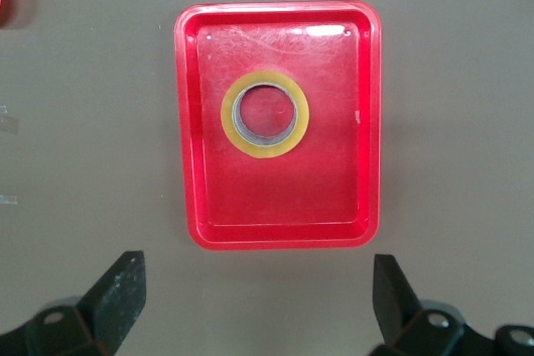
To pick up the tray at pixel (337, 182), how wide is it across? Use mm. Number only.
268
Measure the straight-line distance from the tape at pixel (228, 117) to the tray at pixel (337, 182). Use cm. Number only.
18.3
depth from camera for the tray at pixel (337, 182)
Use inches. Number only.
21.9
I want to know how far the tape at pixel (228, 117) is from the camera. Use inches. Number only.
19.5
